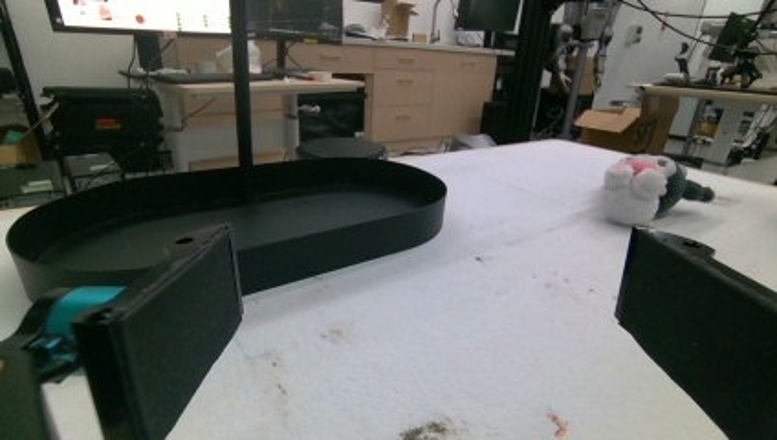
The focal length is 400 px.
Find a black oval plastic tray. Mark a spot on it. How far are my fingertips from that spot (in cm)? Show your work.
Where the fingertips would meet: pixel (422, 246), depth ~ 11.4 cm
Black oval plastic tray: pixel (321, 215), depth ~ 34.4 cm
Forward = object depth - fingertip depth = 34.4 - 11.4 = 23.0 cm
Right of the fingertips ~ -6.8 cm
Down from the fingertips ~ -1.1 cm
Straight-line distance = sqrt(forward**2 + right**2 + down**2) = sqrt(23.0**2 + (-6.8)**2 + (-1.1)**2) = 24.0 cm
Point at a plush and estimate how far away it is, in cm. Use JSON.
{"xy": [649, 184], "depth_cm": 33.6}
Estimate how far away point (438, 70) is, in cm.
321.9
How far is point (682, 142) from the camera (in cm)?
377.4
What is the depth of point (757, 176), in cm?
201.5
